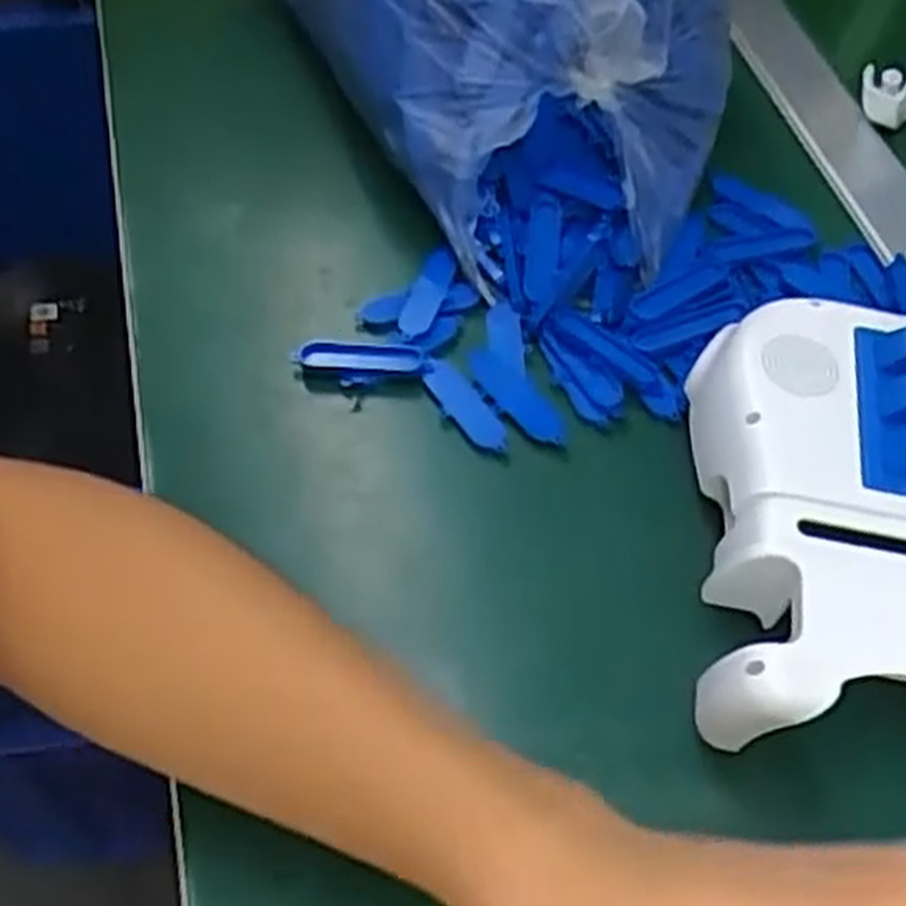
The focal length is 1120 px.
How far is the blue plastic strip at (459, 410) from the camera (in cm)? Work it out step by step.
Endpoints: (429, 362), (504, 452)
True size ≈ 4.9 cm
Size in the image = √((504 - 429)² + (452 - 362)²) = 117 px
Depth = focal length × true size / size in the image = 1120 × 4.9 / 117 = 46.9 cm
